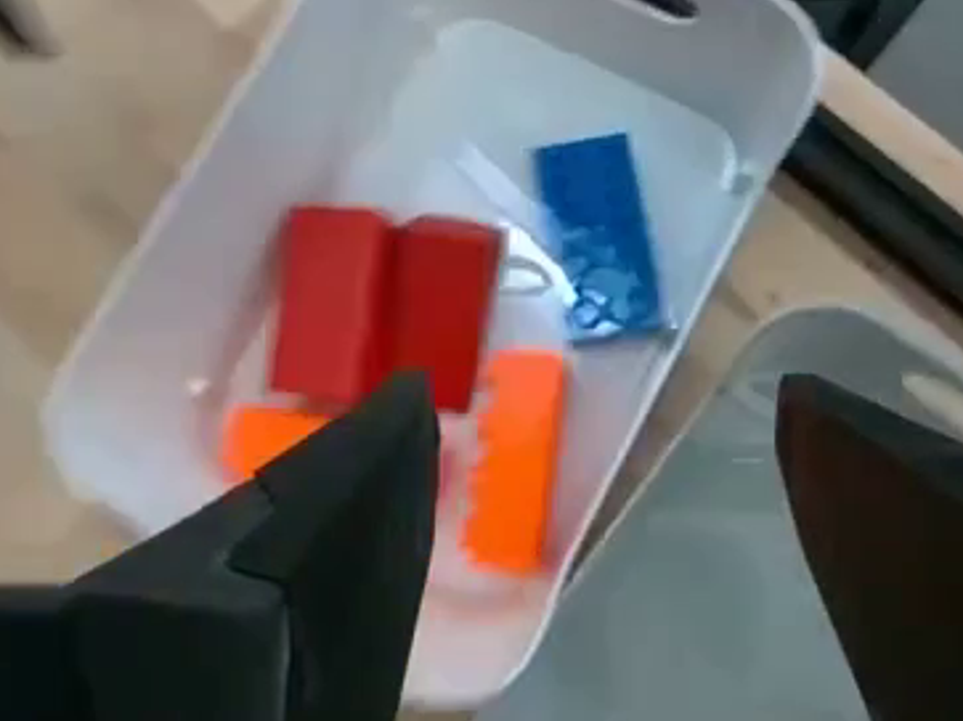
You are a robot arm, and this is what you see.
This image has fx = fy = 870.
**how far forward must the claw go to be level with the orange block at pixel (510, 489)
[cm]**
12.0

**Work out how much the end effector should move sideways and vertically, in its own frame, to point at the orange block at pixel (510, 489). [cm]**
left: 1.8, then down: 9.7

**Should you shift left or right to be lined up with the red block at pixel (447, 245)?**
left

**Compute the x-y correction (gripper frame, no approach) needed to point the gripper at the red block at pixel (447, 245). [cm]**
left: 3.9, then down: 3.6

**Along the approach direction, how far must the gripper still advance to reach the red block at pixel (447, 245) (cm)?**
16.3

